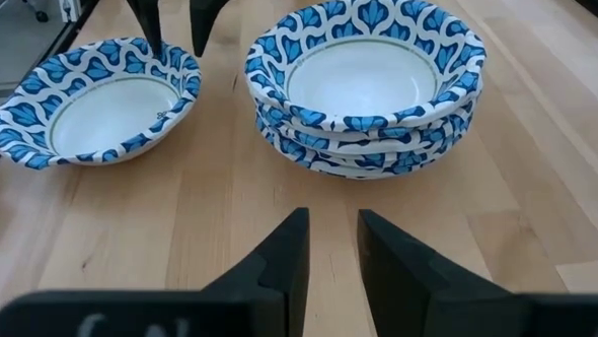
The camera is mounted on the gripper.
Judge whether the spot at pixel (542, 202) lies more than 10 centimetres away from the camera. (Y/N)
Y
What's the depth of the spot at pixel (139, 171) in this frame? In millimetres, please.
around 313 millimetres
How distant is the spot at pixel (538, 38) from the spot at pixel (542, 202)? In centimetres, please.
around 26.9 centimetres
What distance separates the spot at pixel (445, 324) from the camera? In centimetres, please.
around 5.3 centimetres
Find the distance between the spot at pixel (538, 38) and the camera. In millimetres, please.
around 414 millimetres
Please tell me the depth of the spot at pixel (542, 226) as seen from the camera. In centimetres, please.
around 25.2 centimetres
